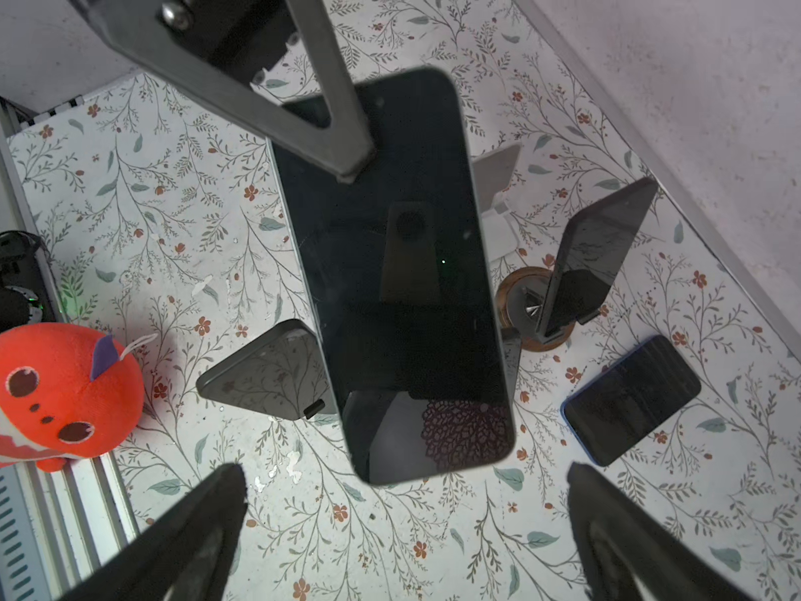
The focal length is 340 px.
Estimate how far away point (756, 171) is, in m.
0.38
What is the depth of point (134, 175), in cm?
43.1
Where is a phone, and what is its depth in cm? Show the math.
Location: (639, 393)
Opposite edges: (577, 439), (684, 360)
Apparent span = √((684 - 577)² + (439 - 360)²) = 133 px
Actual span ≈ 14.6 cm
Depth = focal length · actual span / apparent span = 340 · 14.6 / 133 = 37.3 cm
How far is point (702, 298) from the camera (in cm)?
39.8
